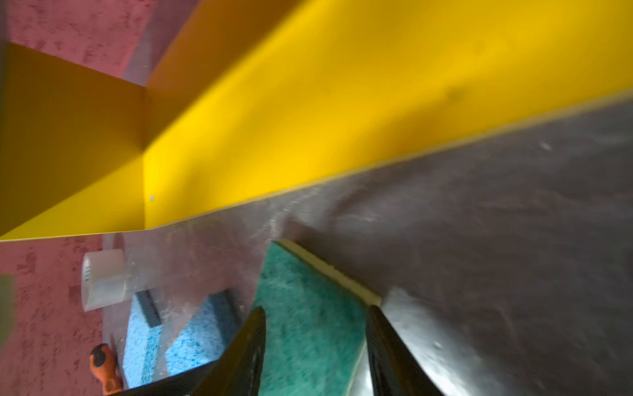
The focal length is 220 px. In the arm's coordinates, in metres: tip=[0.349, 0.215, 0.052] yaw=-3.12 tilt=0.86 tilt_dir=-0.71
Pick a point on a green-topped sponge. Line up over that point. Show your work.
Green-topped sponge: at (301, 309)
Where the gripper would land: (333, 305)
Gap right in the picture ~ -0.019 m
Gap up in the picture ~ -0.006 m
Picture right, in the arm's axes = (cos(yaw), sin(yaw)) = (cos(-3.12), sin(-3.12)) = (-1.000, -0.022)
Picture up, in the arm's axes = (-sin(yaw), cos(yaw)) = (0.022, -1.000)
Move = gap right * picture right + gap up * picture up = -0.019 * (-1.000, -0.022) + (-0.006) * (0.022, -1.000) = (0.019, 0.006) m
New position = tip + move = (0.349, 0.215) + (0.019, 0.006) = (0.368, 0.221) m
Length of the move = sqrt(0.019**2 + 0.006**2) = 0.01992 m
Already lined up (within 0.02 m)? 0.01992 < 0.02, so yes
